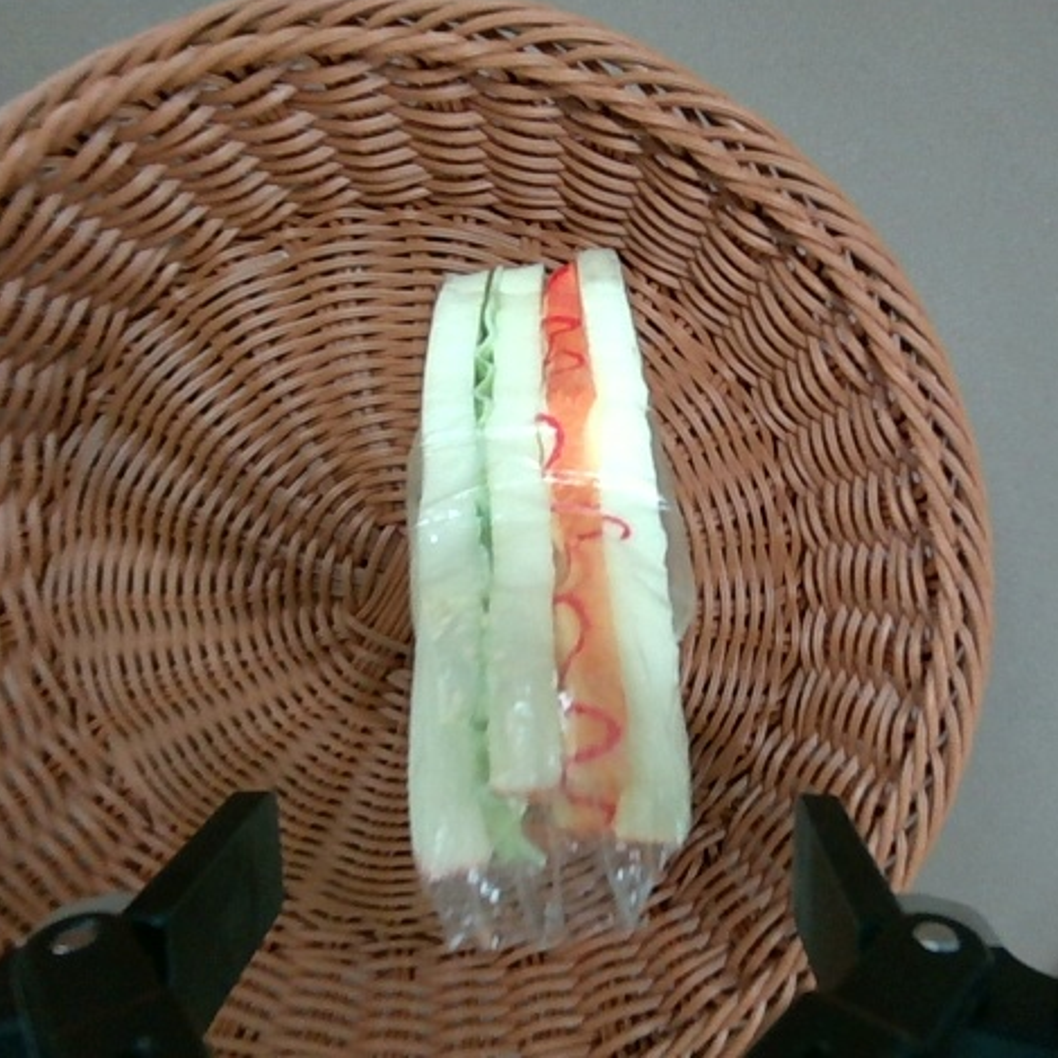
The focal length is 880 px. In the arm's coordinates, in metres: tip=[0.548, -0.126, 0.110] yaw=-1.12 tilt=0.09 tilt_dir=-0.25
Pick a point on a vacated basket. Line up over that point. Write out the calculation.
Vacated basket: pixel (159, 289)
Spot straight below the gripper: (543, 808)
Gap right in the image ~ -0.102 m
Gap up in the image ~ 0.110 m
Image right, in the arm's axes = (cos(yaw), sin(yaw)) = (cos(-1.12), sin(-1.12)) = (0.436, -0.900)
Image up, in the arm's axes = (-sin(yaw), cos(yaw)) = (0.900, 0.436)
Move = gap right * image right + gap up * image up = -0.102 * (0.436, -0.900) + 0.110 * (0.900, 0.436) = (0.055, 0.140) m
Goal = tip + move = (0.548, -0.126) + (0.055, 0.140) = (0.603, 0.014) m
Distance to move = sqrt(0.055**2 + 0.140**2) = 0.150 m
Lined up to begin with (within 0.02 m)? 0.150 >= 0.02, so no
